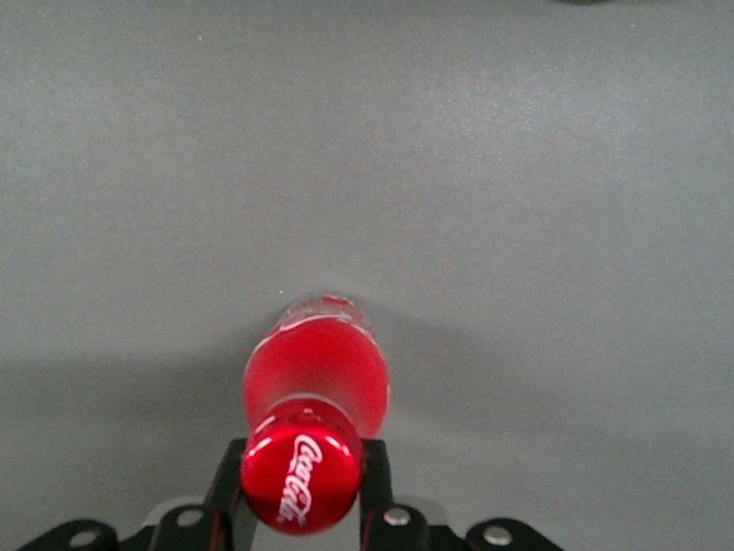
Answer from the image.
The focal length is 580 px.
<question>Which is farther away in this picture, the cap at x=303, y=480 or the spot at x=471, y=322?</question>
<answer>the spot at x=471, y=322</answer>
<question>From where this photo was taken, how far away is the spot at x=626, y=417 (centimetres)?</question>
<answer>approx. 32.0 centimetres</answer>
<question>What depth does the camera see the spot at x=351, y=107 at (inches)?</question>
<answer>approx. 11.9 inches</answer>
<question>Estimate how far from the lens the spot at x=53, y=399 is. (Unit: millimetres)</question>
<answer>approx. 309 millimetres</answer>
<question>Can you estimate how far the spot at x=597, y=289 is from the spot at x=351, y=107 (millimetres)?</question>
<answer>approx. 163 millimetres</answer>
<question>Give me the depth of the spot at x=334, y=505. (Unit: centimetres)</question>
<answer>approx. 12.9 centimetres</answer>
